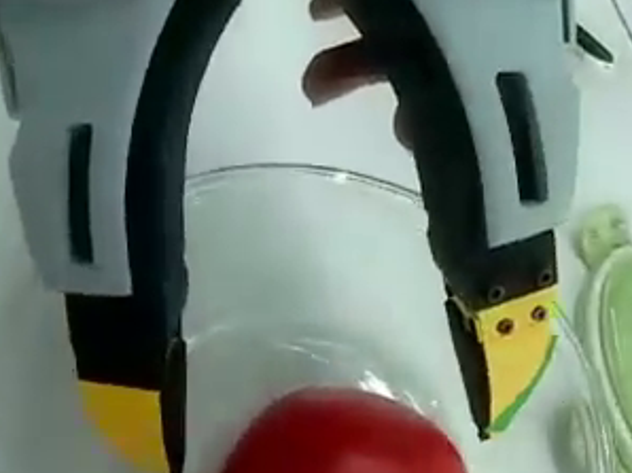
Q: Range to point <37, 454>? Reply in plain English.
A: 130 mm.
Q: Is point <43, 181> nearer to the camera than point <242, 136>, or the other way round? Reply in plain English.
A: point <43, 181>
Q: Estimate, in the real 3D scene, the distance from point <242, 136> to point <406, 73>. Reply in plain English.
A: 175 mm
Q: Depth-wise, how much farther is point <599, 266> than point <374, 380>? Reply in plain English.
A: By about 47 mm.
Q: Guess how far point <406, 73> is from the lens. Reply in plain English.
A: Estimated at 81 mm.
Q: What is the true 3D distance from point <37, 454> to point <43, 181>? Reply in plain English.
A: I get 117 mm.
